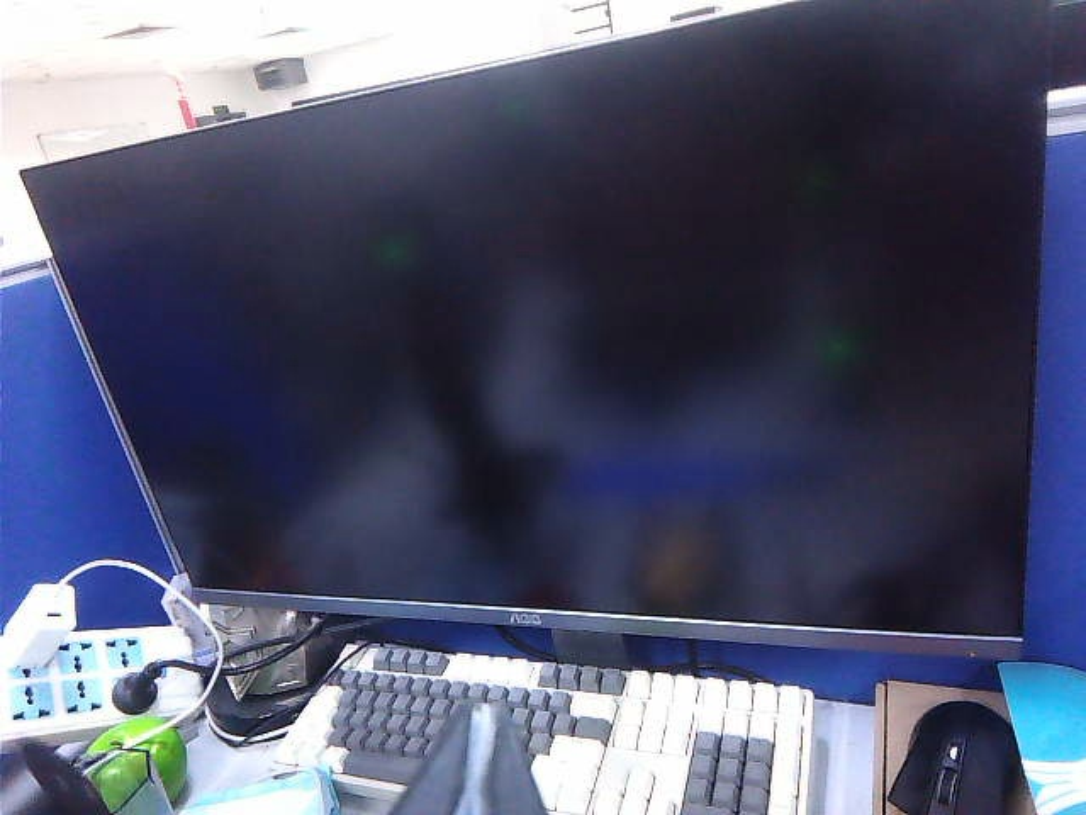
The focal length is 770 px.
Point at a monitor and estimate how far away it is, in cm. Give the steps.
Pixel: (560, 340)
Edge pixels: (75, 310), (1034, 323)
Size in pixels = √((1034 − 75)² + (323 − 310)²) = 959 px
Physical size ≈ 59.0 cm
Depth = focal length × physical size / size in pixels = 770 × 59.0 / 959 = 47.4 cm
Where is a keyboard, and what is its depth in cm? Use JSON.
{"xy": [577, 732], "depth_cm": 61.4}
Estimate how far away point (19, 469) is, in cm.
73.6
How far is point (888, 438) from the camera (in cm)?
42.2
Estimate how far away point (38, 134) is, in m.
5.279
